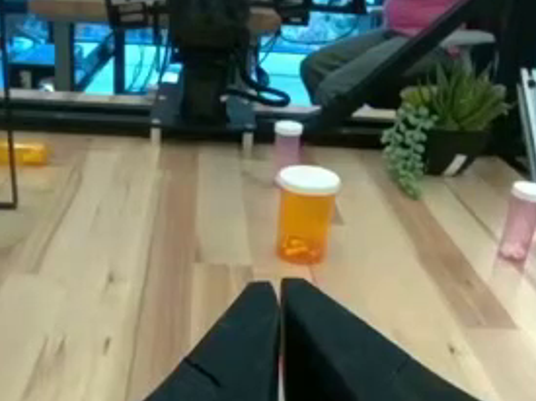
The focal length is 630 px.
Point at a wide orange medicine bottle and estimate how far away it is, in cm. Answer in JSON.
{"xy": [308, 182], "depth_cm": 47.0}
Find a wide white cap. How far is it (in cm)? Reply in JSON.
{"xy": [529, 191], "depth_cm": 49.8}
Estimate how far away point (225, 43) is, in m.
0.70
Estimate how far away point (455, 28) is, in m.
0.71
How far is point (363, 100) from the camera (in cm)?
74.5
